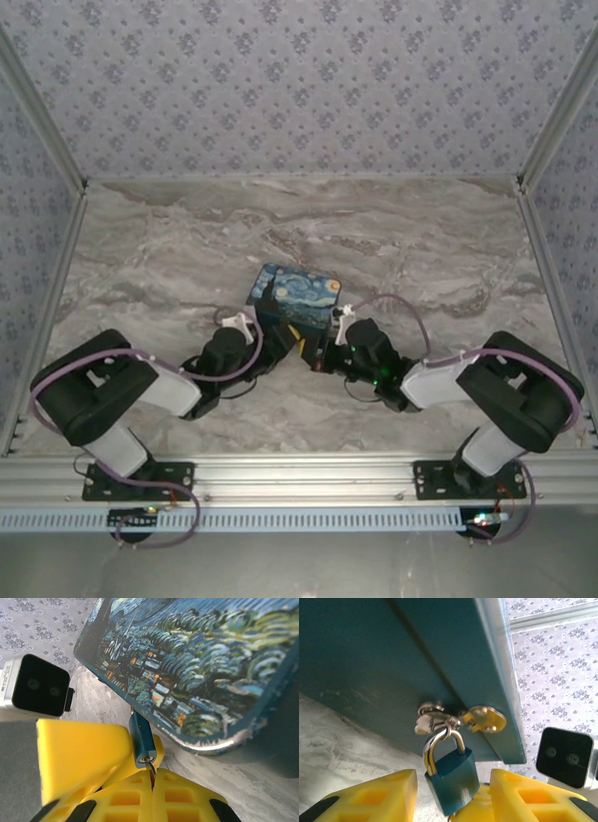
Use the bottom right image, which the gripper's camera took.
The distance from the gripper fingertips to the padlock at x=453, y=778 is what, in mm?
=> 15 mm
